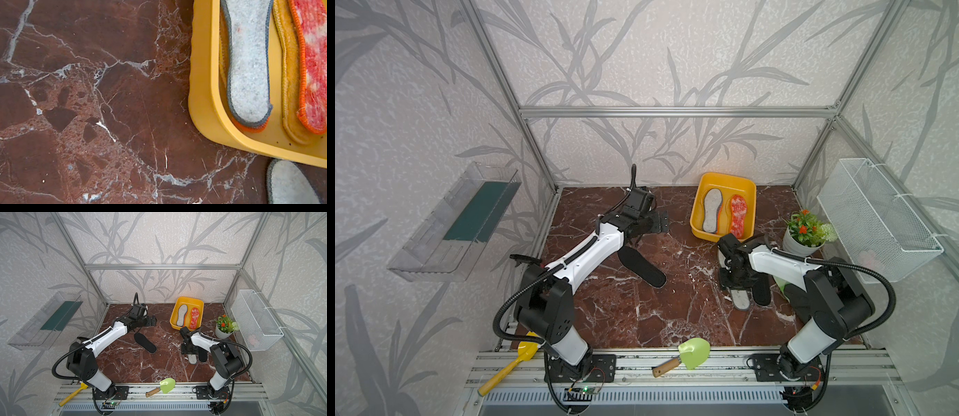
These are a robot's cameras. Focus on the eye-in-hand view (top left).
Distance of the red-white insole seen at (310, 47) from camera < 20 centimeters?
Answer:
Nope
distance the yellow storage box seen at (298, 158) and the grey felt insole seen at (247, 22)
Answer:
156 millimeters
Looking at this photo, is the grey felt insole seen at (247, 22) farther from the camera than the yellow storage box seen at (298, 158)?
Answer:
Yep
